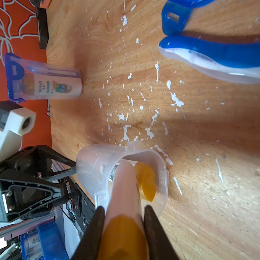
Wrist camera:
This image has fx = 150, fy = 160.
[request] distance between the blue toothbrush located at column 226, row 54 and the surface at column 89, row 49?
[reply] ~28.5 cm
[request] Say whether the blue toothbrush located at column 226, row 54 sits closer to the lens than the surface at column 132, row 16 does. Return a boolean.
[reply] True
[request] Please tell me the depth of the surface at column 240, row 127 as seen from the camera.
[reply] ~12.5 cm
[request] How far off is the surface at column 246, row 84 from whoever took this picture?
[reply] ~12.0 cm
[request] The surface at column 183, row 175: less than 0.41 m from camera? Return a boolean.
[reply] True
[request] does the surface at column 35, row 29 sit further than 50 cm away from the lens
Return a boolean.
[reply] True
